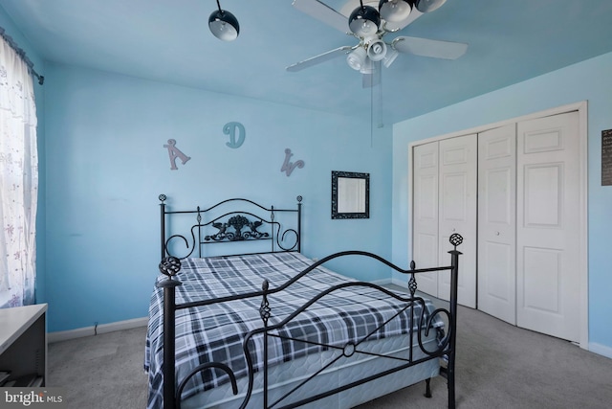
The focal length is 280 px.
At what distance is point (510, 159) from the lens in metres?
2.94

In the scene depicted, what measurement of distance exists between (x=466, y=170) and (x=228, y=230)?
9.53ft

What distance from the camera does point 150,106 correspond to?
281cm

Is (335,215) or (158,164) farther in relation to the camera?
(335,215)

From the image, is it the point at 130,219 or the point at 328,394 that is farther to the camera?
the point at 130,219

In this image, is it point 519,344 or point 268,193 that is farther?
point 268,193

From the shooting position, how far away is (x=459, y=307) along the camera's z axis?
3395 mm

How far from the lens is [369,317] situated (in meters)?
1.51

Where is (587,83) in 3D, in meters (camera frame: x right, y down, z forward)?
(2.39, -1.02, 2.39)

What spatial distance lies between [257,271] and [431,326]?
1496 millimetres

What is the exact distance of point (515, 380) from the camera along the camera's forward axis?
1.98 metres

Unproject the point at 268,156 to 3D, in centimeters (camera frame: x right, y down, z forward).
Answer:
(-45, -58, 339)

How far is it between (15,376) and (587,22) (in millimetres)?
3866

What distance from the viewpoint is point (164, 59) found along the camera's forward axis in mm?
2398

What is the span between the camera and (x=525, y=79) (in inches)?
109

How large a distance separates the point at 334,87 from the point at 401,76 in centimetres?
67

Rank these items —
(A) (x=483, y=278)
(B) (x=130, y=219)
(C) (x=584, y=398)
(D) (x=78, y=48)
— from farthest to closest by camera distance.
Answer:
(A) (x=483, y=278) > (B) (x=130, y=219) > (D) (x=78, y=48) > (C) (x=584, y=398)

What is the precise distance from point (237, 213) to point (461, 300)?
9.54ft

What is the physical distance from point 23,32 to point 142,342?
255 cm

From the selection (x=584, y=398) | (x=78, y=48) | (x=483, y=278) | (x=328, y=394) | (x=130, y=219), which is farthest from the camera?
(x=483, y=278)

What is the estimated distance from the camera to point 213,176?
309cm

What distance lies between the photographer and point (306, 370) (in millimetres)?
1332

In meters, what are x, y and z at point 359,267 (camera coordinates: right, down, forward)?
(0.75, 0.90, 3.99)
